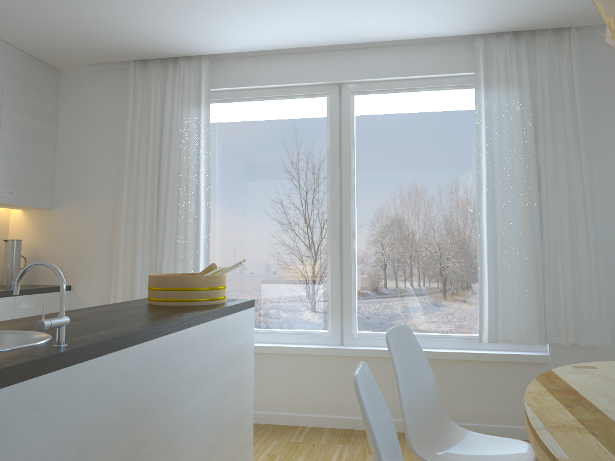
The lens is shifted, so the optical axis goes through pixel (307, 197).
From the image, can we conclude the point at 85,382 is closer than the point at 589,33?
Yes

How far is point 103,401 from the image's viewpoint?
4.69 feet

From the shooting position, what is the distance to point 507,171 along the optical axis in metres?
3.54

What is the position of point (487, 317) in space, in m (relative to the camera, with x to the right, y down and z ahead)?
(1.17, 0.78, 3.46)

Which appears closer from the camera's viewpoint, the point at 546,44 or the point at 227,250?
the point at 546,44

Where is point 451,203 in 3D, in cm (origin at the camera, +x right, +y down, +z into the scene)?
(102, 4, 377)

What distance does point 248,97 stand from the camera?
4.12 meters

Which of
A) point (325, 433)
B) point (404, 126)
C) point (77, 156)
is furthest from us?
point (77, 156)

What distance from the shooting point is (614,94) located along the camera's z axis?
3.55m

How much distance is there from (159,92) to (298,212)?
1441 millimetres

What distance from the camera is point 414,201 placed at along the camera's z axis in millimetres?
3819

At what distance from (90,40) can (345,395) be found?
3078 mm

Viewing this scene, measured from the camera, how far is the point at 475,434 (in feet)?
6.93

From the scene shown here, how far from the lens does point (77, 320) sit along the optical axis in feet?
6.21

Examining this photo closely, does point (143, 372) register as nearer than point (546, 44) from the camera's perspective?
Yes

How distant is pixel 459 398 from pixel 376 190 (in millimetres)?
1517

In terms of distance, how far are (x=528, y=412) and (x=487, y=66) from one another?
271 centimetres

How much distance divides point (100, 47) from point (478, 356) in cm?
343

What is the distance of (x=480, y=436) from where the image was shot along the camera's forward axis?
6.88 ft

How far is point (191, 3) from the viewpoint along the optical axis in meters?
3.23

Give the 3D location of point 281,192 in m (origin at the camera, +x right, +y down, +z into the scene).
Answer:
(-0.19, -0.03, 4.01)

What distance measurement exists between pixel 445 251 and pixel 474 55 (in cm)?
140

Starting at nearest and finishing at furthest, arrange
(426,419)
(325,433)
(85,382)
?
(85,382) < (426,419) < (325,433)
